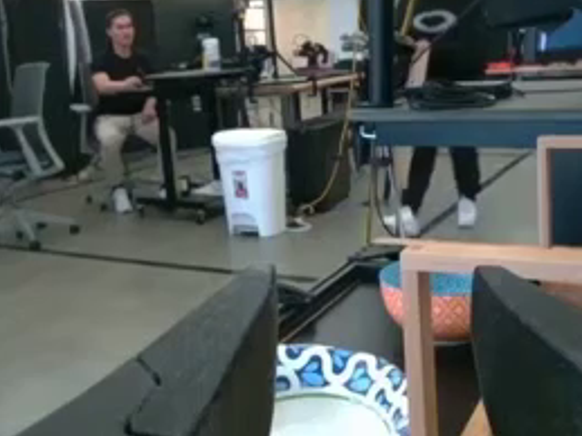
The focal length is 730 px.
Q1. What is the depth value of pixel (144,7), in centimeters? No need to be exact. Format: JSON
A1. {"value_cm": 475}

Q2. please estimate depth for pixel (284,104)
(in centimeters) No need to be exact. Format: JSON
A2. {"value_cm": 508}

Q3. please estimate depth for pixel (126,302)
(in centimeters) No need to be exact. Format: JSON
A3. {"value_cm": 336}

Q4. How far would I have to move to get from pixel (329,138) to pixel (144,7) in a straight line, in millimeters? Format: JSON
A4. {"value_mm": 1504}

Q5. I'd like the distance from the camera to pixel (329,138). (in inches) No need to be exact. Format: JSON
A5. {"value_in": 180}

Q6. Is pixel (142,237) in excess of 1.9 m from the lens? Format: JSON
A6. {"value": true}

